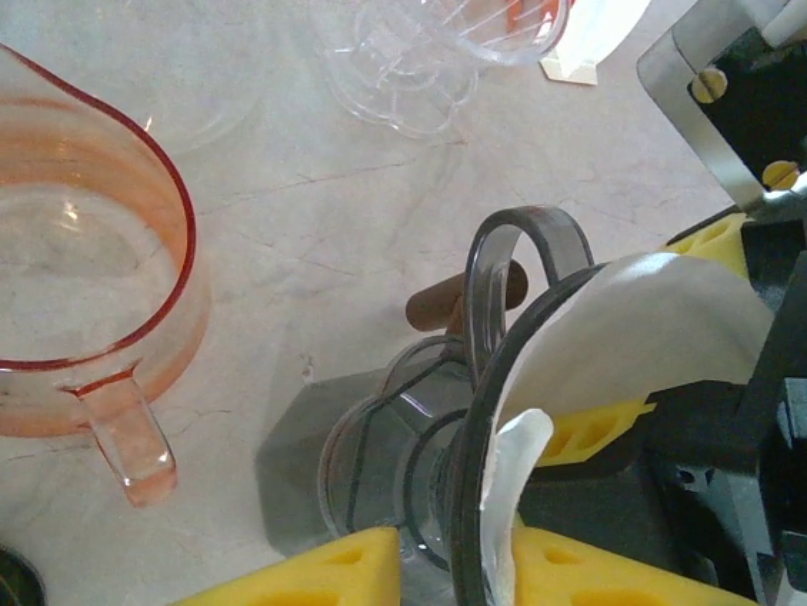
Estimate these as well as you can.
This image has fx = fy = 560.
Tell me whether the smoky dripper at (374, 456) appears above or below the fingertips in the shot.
above

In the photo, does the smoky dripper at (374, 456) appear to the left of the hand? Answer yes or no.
yes

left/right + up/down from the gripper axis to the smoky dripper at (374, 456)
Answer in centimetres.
left: 2.2, down: 2.8

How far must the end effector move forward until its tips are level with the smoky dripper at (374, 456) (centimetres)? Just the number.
6.5

